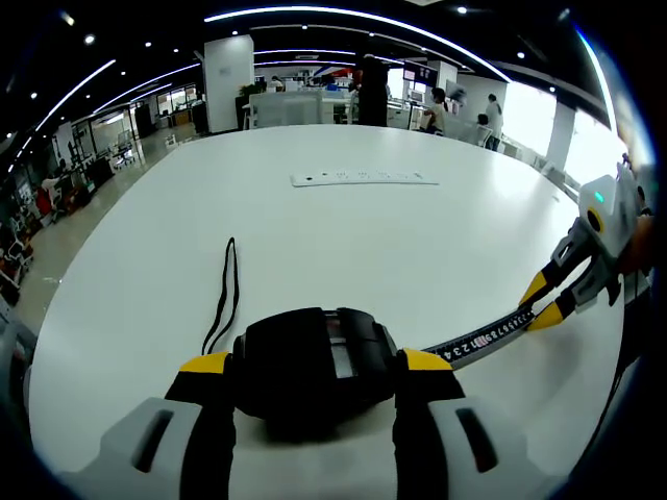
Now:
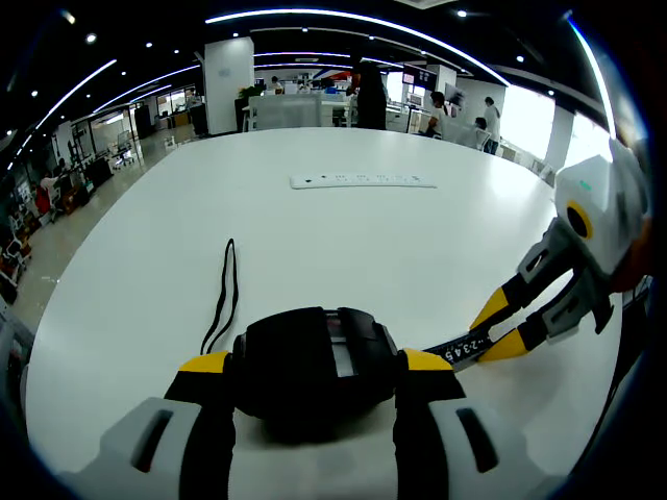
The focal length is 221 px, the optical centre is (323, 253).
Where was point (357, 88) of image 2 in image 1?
[359, 84]
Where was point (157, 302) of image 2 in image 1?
[158, 302]
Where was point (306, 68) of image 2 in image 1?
[307, 65]
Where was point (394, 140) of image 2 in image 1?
[396, 136]
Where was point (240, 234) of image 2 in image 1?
[240, 232]
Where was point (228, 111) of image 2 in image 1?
[229, 109]
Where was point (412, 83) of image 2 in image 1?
[412, 80]
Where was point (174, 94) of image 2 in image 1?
[174, 93]
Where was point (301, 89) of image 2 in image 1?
[302, 86]
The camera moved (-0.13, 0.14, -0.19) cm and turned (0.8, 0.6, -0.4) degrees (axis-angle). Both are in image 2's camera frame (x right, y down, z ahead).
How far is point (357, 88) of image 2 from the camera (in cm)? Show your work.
Match in image 1: (359, 84)
Lens distortion: too large to triangulate
Estimated depth ≈ 224.6 cm
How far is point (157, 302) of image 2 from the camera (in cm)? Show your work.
Match in image 1: (158, 302)
Lens distortion: too large to triangulate
Estimated depth ≈ 17.3 cm
